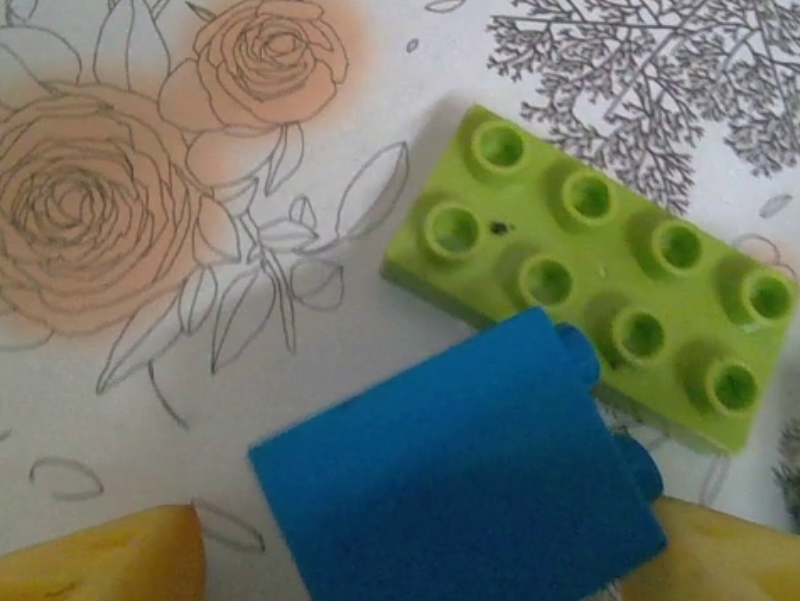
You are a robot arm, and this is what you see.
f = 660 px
Applying a synthetic depth-of-field filter focused right near the lens, which would lose less detail, the small blue plastic brick at pixel [464, 498] or the lime green brick at pixel [513, 228]? the small blue plastic brick
Turn the image upside down: which of the small blue plastic brick at pixel [464, 498] or the lime green brick at pixel [513, 228] would now appear lower? the lime green brick
